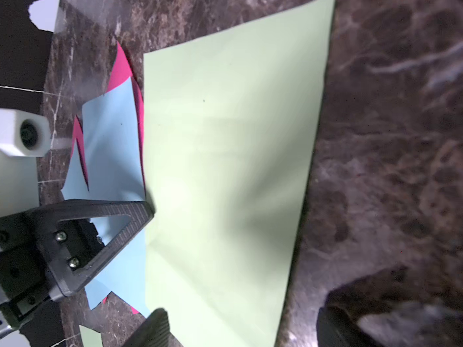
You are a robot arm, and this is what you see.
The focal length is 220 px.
Along the gripper's pointing direction, the green sheet at [235, 86] lies ahead of the fingertips by 6.6 cm.
To point right at the green sheet at [235, 86], I need to shift 0.4 cm left and 8.1 cm up.
